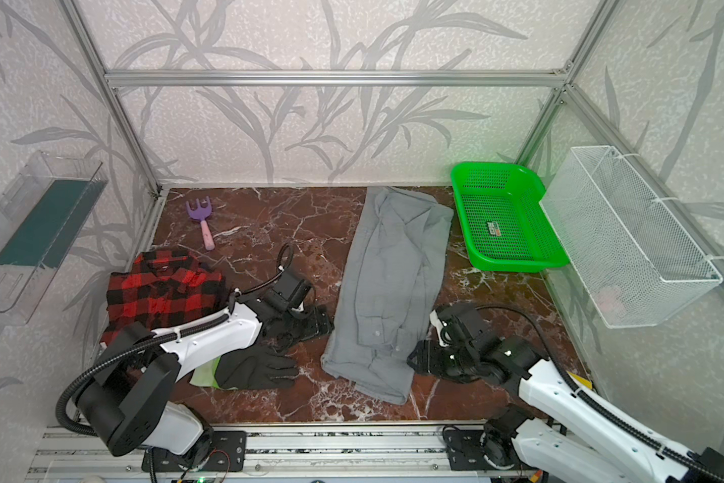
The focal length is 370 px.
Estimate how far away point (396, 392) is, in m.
0.826
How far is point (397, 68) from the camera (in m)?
0.978
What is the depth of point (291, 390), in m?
0.840
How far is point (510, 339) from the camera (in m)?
0.604
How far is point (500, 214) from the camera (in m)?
1.167
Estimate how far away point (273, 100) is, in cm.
104.6
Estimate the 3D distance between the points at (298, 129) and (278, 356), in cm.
64.6
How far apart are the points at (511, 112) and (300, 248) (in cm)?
73.4
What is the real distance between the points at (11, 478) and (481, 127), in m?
1.389
